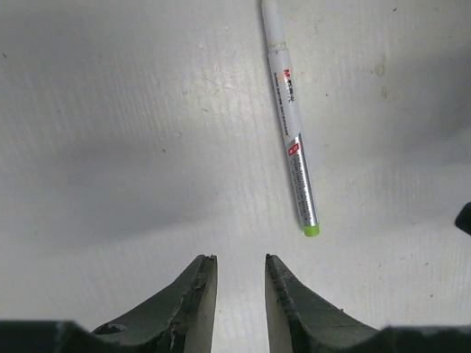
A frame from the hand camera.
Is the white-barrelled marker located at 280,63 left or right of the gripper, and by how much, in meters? Roughly 0.019m to the right for the white-barrelled marker located at 280,63.
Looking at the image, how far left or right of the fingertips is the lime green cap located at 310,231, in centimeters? Around 4.0cm to the right.
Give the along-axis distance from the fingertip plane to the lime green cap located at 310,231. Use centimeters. Something like 4.5cm.
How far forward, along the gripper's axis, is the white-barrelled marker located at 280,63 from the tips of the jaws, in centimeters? Estimated 8.8cm.
